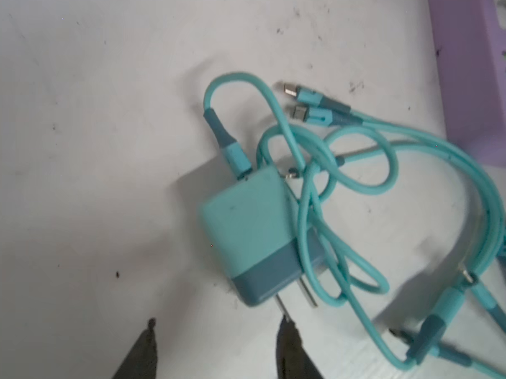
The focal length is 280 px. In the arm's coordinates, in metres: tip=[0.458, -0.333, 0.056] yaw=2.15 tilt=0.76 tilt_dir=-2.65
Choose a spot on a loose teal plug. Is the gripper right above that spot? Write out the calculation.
Loose teal plug: pixel (250, 234)
Spot straight below the gripper: (204, 321)
Error right in the image ≈ 0.017 m
Error up in the image ≈ 0.035 m
Image right, in the arm's axes = (cos(yaw), sin(yaw)) = (cos(2.15), sin(2.15)) = (-0.547, 0.837)
Image up, in the arm's axes = (-sin(yaw), cos(yaw)) = (-0.837, -0.547)
Move = error right × image right + error up × image up = 0.017 × (-0.547, 0.837) + 0.035 × (-0.837, -0.547) = (-0.039, -0.005) m
Target = tip + move = (0.458, -0.333) + (-0.039, -0.005) = (0.419, -0.338) m
Distance to move = √((-0.039)² + (-0.005)²) = 0.039 m
Lined up (within 0.02 m)? 0.039 ≥ 0.02, so no
